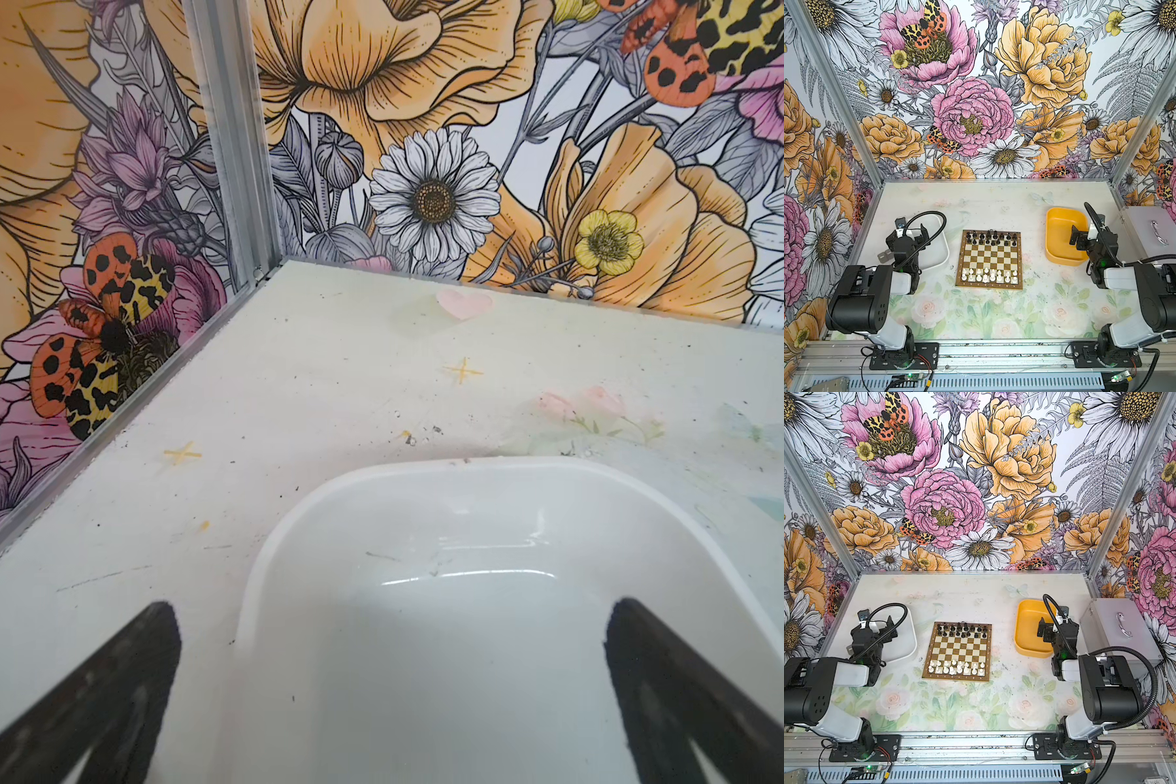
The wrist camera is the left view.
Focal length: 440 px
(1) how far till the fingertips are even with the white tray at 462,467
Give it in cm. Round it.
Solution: 9
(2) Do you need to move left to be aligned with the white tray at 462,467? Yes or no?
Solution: no
